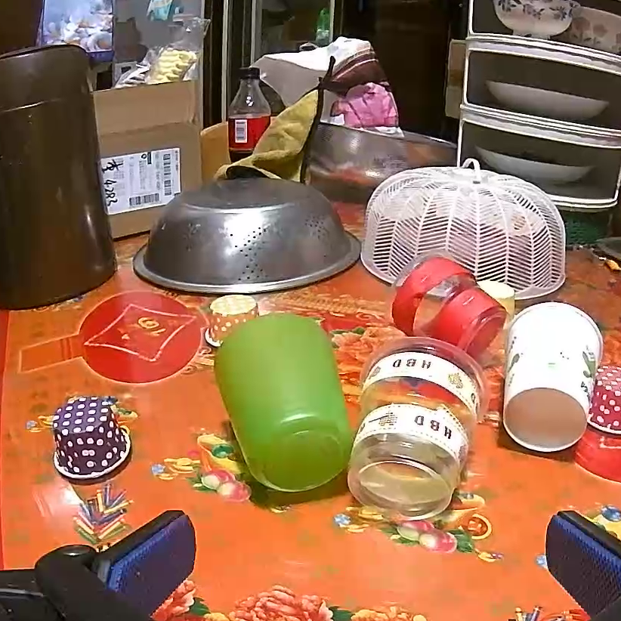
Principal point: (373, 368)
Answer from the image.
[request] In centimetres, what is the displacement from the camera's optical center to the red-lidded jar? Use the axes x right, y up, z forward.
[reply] (5.9, 5.9, 40.5)
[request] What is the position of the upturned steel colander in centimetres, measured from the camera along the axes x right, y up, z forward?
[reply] (-11.9, 14.5, 53.8)
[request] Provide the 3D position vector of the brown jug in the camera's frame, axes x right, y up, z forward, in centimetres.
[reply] (-33.1, 20.5, 45.0)
